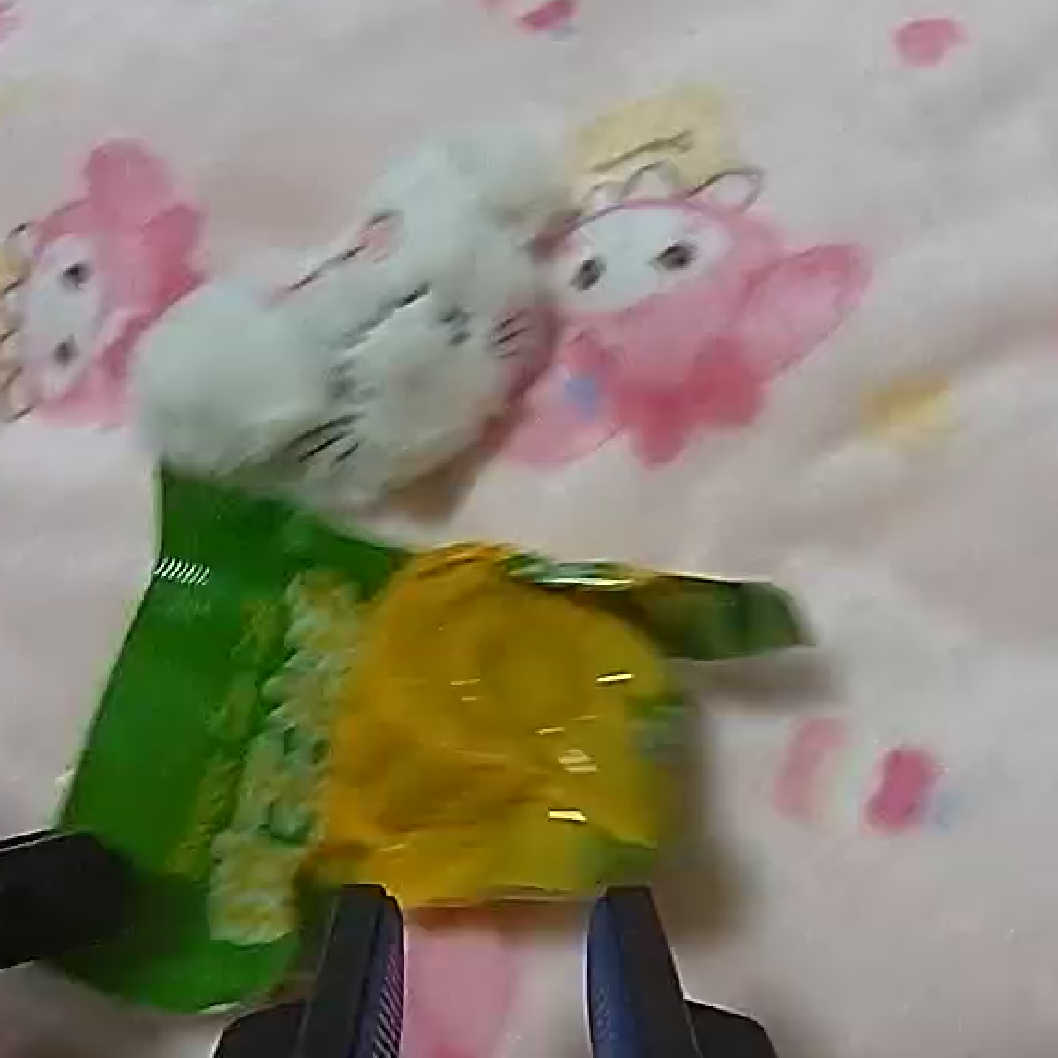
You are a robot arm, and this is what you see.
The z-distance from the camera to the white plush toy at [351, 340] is 8.5 inches.
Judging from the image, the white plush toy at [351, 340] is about 3.9 inches long.
